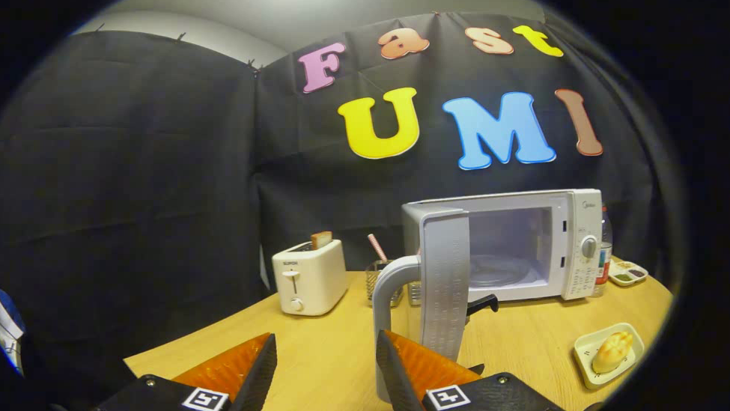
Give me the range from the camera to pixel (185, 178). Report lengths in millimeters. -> 696 mm
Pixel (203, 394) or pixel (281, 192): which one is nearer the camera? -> Pixel (203, 394)
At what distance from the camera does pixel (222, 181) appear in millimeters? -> 840 mm
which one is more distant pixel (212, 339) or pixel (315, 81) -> Pixel (315, 81)
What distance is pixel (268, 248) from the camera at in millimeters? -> 984 mm
